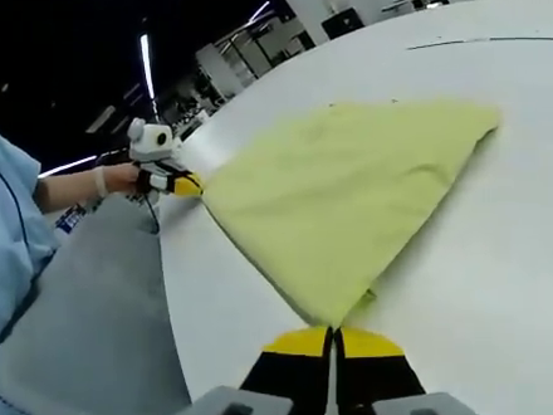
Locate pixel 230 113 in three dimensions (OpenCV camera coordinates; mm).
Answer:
(-208, -395, 1080)

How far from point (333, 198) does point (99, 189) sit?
1.532ft

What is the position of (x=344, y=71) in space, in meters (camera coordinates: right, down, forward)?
(0.140, -0.301, 0.514)

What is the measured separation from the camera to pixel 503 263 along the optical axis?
9.0 centimetres

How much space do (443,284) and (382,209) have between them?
67mm

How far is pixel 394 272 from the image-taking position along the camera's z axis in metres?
0.132

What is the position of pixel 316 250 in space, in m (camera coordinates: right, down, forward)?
(0.026, 0.029, 0.174)

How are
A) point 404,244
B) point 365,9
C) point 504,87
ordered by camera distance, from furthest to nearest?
point 365,9, point 504,87, point 404,244

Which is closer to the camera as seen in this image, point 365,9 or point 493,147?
point 493,147

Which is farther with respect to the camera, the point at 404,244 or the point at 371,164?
the point at 371,164

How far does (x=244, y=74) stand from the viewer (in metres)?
5.032

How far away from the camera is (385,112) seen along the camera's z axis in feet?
0.846

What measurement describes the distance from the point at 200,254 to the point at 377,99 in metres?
0.290

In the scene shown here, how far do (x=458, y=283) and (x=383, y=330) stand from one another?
0.043 m

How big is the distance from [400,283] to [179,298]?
225 mm

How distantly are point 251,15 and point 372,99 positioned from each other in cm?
551.2

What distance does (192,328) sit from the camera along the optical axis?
0.210m

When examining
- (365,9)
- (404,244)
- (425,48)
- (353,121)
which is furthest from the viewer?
(365,9)

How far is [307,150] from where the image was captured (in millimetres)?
302

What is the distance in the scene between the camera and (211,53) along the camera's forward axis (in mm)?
4766

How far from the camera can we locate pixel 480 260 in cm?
10.0

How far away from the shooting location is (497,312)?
3.11 inches

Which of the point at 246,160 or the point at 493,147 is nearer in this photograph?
the point at 493,147
